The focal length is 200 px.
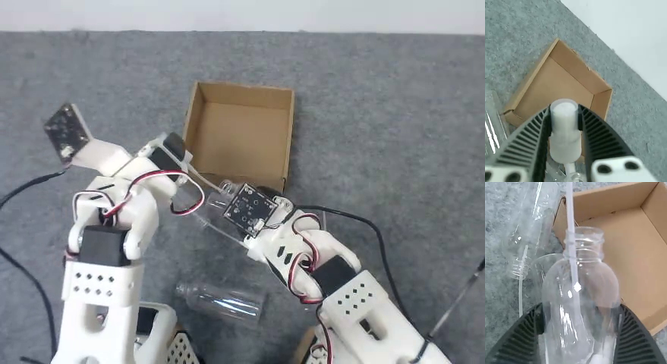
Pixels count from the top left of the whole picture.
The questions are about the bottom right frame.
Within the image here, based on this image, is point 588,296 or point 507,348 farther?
point 588,296

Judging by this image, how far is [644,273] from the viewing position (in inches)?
10.79

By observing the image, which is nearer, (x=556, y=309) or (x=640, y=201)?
(x=556, y=309)

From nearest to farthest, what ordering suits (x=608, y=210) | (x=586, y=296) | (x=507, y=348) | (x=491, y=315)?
(x=507, y=348) → (x=586, y=296) → (x=491, y=315) → (x=608, y=210)

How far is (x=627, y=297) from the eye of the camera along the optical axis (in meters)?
0.253

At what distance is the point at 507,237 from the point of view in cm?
23.2

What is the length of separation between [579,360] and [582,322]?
2.2 centimetres

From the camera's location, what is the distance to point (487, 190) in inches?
9.83

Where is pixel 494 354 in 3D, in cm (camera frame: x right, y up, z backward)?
(-3.3, -3.3, -8.3)

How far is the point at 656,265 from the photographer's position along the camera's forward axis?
0.285 m

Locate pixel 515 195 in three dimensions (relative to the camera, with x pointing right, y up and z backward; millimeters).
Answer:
(-76, 99, -259)

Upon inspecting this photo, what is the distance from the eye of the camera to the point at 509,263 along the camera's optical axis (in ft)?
0.719

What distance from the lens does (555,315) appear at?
0.119 m

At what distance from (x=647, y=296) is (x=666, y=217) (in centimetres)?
11.7

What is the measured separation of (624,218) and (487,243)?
0.192 metres

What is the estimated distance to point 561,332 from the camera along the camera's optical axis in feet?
0.391

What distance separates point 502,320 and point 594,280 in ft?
0.370
